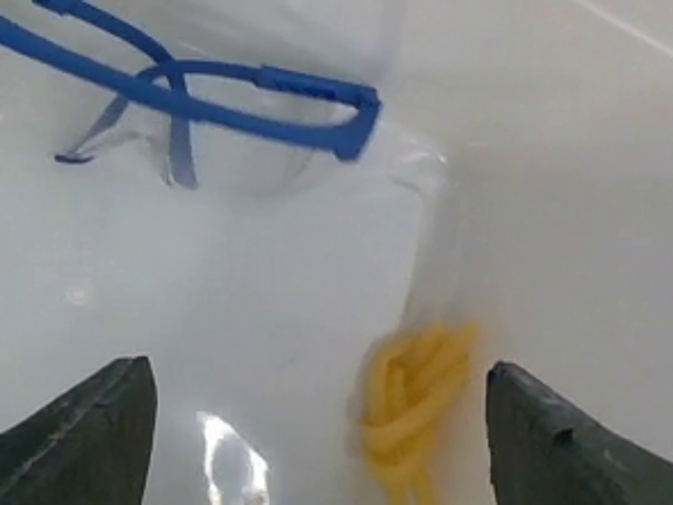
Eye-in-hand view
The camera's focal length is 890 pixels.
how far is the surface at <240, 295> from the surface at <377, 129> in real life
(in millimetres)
81 mm
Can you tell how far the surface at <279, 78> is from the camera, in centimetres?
30.5 cm
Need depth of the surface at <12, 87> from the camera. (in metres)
0.288 m
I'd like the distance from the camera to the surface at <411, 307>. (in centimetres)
34.6 cm
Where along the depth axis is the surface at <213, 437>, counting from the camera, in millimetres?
316 mm
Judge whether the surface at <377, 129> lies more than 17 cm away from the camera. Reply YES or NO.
YES
